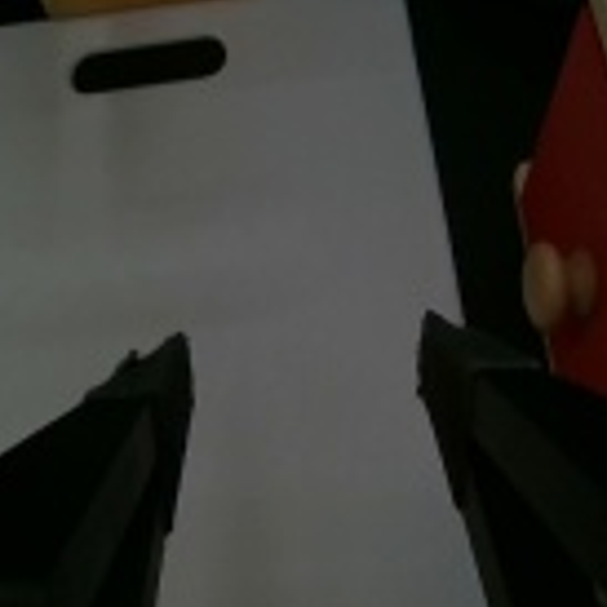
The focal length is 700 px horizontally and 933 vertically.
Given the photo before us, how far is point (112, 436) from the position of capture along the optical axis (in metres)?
0.100

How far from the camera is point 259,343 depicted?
28.8 centimetres

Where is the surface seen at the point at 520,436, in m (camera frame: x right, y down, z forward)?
(0.031, 0.014, 0.102)

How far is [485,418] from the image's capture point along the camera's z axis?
11.5cm

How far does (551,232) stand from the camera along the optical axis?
27.1 cm

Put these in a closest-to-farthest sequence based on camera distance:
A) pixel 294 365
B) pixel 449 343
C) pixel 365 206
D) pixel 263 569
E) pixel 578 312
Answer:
pixel 449 343
pixel 578 312
pixel 263 569
pixel 294 365
pixel 365 206

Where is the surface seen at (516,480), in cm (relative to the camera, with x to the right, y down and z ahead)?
(3.2, 2.0, 10.7)

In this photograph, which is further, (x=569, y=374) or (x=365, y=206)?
(x=365, y=206)

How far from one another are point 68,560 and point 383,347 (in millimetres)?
218

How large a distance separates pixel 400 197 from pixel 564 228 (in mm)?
76

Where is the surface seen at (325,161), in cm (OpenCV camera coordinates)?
(1.0, -4.9, 32.0)

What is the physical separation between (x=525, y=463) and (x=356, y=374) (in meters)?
0.182

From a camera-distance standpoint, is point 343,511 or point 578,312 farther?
point 343,511

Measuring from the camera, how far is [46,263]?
0.304 meters

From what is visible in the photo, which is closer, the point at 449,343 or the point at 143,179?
the point at 449,343

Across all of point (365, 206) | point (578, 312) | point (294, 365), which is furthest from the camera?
point (365, 206)

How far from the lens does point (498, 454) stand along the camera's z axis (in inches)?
4.37

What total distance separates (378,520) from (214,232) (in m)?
0.117

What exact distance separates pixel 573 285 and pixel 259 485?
0.126 m

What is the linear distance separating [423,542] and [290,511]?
50 millimetres

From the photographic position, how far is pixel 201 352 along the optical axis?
0.288 meters

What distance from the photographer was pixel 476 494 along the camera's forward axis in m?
0.123

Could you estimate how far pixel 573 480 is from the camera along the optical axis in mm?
88
